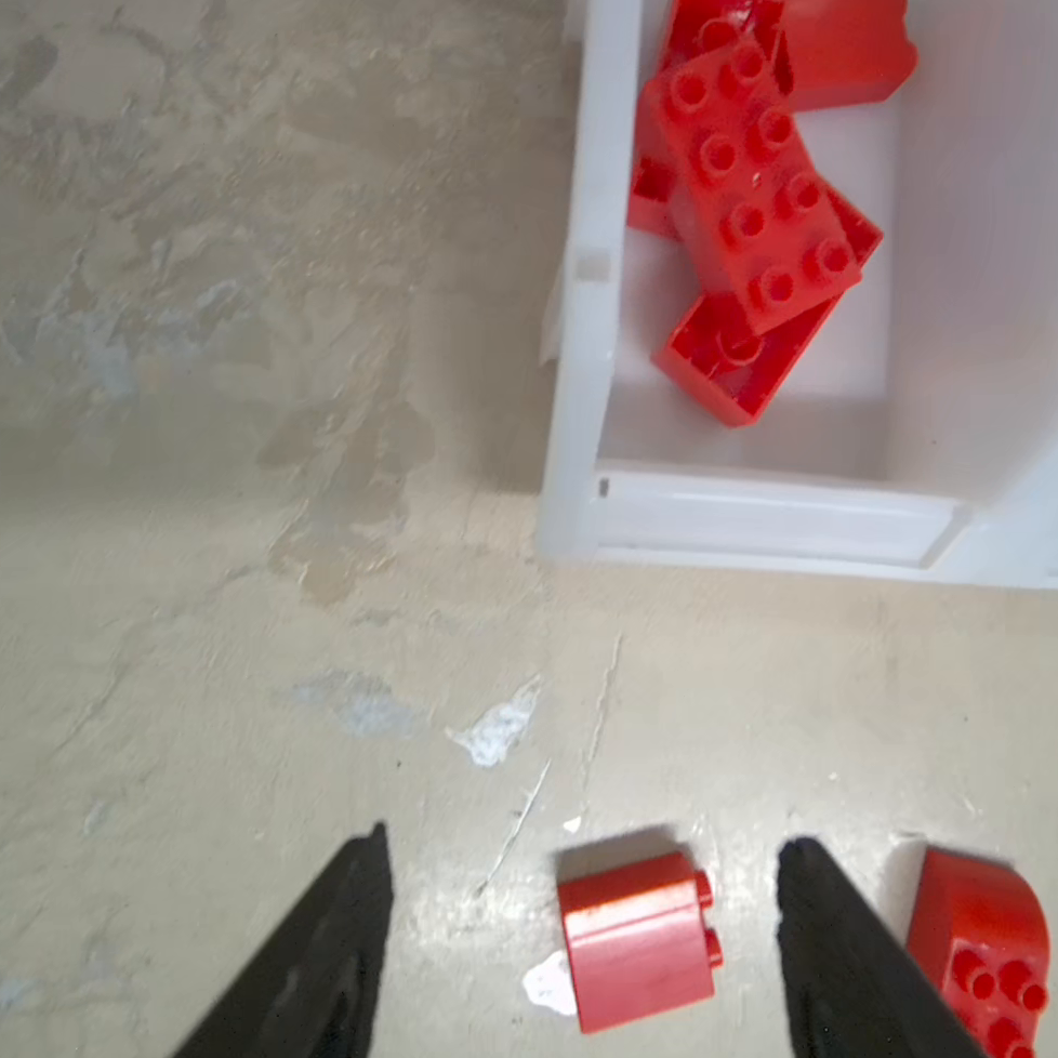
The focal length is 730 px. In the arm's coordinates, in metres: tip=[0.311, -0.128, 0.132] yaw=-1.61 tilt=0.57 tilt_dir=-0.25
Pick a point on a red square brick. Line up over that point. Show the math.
Red square brick: pixel (636, 941)
Spot straight below the gripper: (529, 695)
Gap right in the image ≈ 0.028 m
Gap up in the image ≈ -0.060 m
Image right, in the arm's axes = (cos(yaw), sin(yaw)) = (cos(-1.61), sin(-1.61)) = (-0.039, -0.999)
Image up, in the arm's axes = (-sin(yaw), cos(yaw)) = (0.999, -0.039)
Move = gap right × image right + gap up × image up = 0.028 × (-0.039, -0.999) + (-0.060) × (0.999, -0.039) = (-0.061, -0.026) m
New position = tip + move = (0.311, -0.128) + (-0.061, -0.026) = (0.250, -0.154) m
Distance to move = √((-0.061)² + (-0.026)²) = 0.066 m
Already lined up (within 0.02 m)? 0.066 ≥ 0.02, so no
